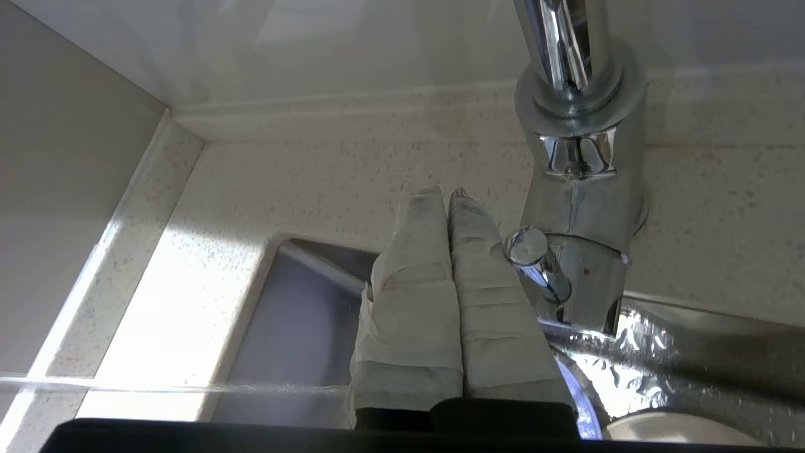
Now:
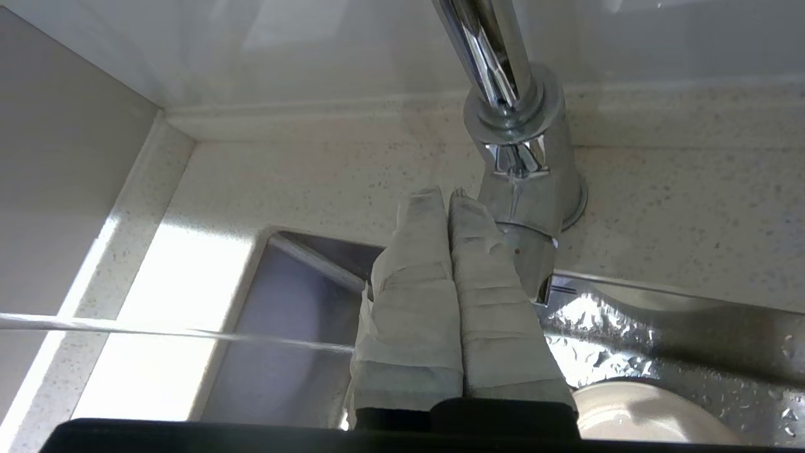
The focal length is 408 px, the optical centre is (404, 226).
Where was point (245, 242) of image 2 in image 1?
[253, 250]
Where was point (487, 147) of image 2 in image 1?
[542, 140]
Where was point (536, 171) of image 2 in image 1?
[601, 172]
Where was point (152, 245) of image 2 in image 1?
[156, 252]
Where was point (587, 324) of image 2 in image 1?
[631, 346]
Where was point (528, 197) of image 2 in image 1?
[593, 203]
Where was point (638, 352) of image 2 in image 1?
[690, 378]
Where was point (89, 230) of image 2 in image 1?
[89, 235]
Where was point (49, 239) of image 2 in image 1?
[45, 245]
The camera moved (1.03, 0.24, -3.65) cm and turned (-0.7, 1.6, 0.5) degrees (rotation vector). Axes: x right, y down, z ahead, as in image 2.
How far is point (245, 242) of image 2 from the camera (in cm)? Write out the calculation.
Match in image 1: (253, 250)
Lens distortion: small
With the camera's turn undone = (253, 250) rotated by (0.7, -1.6, -0.5) degrees = (240, 247)
Disparity in x = 240 - 245 = -5 px, too small to triangulate
Depth: about 39.5 cm
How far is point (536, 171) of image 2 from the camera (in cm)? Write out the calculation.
Match in image 1: (601, 172)
Lens distortion: small
With the camera's turn undone = (601, 172) rotated by (0.7, -1.6, -0.5) degrees = (587, 166)
Disparity in x = 587 - 536 = 51 px
Pixels from centre = 587 - 404 = 183 px
Depth = (focal length * move right - pixels from centre * move ahead) / disparity = (408 * 1.03 - 183 * (-3.65)) / 51 = (420.24 - (-667.95)) / 51 = 1088.19 / 51 = 21.3 cm
